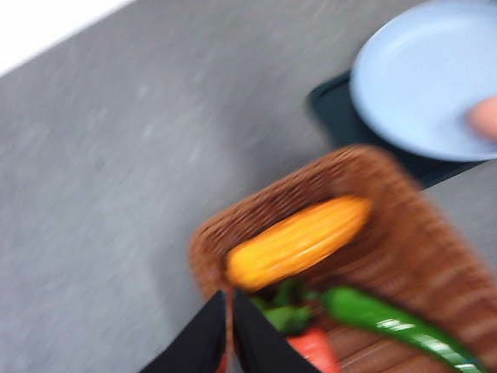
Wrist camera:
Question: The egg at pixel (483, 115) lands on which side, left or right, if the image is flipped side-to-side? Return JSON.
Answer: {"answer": "left"}

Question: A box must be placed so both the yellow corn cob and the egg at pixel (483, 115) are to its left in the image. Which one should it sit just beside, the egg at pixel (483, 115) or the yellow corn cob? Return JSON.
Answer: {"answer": "the egg"}

